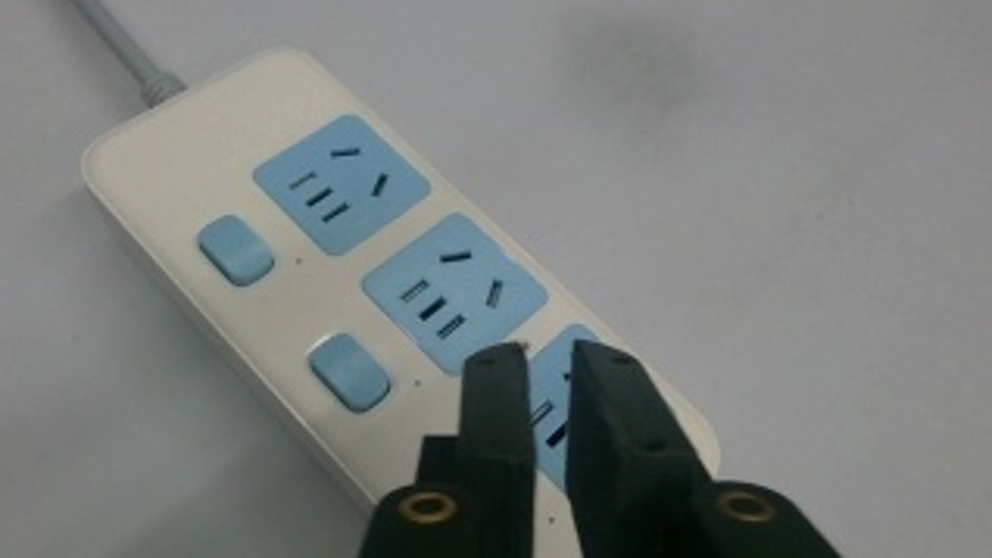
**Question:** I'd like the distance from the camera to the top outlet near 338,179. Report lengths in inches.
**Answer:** about 6.8 inches

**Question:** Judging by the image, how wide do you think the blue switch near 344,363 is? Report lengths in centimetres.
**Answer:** about 1.2 centimetres

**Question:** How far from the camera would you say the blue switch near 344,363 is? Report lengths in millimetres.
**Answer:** about 151 millimetres

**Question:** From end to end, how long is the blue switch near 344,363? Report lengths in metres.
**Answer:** about 0.019 metres

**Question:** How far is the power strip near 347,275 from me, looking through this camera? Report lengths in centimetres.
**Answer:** about 16.1 centimetres

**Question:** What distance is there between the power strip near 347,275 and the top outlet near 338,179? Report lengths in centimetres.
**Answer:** about 2.8 centimetres

